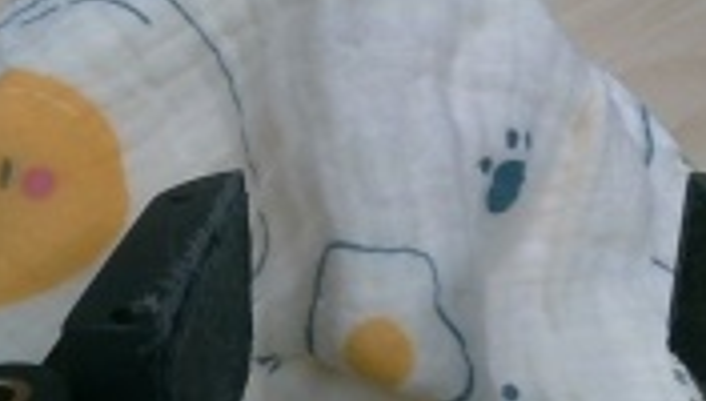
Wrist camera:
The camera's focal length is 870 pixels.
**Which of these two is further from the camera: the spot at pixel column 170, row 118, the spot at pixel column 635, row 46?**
Of the two, the spot at pixel column 170, row 118 and the spot at pixel column 635, row 46, the farther is the spot at pixel column 635, row 46.

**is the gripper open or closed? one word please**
open

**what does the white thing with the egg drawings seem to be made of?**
it looks like a thin, crinkly woven fabric, maybe cotton gauze.

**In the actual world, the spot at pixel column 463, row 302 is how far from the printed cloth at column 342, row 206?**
The straight-line distance between the spot at pixel column 463, row 302 and the printed cloth at column 342, row 206 is 2.1 centimeters.

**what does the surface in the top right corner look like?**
a pale, wood-look surface

